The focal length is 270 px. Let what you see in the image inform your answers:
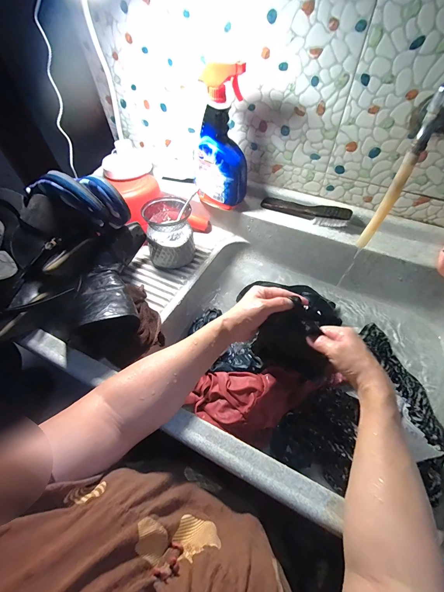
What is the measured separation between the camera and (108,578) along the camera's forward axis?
7.38 inches

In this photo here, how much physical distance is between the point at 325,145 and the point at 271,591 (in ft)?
2.116

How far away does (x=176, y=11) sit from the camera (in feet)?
1.517

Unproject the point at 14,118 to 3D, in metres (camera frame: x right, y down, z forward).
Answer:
(-0.706, -0.607, 0.921)

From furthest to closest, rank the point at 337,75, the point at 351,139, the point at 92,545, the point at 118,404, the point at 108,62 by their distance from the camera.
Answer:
1. the point at 108,62
2. the point at 351,139
3. the point at 337,75
4. the point at 118,404
5. the point at 92,545

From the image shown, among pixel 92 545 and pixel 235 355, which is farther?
pixel 235 355

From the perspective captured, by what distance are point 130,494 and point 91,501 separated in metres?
0.039

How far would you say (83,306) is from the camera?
43.1cm

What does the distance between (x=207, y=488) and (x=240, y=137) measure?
650mm

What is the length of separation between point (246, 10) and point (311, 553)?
87.1 cm

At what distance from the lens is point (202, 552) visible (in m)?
0.242

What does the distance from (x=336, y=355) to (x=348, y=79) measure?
44.1 cm

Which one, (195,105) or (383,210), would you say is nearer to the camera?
(383,210)

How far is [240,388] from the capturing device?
0.512 metres

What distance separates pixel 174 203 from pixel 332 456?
0.584m

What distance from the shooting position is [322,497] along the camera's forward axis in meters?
0.326

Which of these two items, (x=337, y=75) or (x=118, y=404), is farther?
(x=337, y=75)

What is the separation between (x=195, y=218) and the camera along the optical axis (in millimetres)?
661

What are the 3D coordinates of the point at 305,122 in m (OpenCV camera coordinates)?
(0.158, -0.330, 0.512)

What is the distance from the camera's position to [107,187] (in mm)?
453

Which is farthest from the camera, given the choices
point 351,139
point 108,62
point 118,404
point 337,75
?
point 108,62

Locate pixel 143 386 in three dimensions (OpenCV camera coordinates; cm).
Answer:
(-10.1, 11.6, 34.8)

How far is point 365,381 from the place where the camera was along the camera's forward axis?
0.369 metres
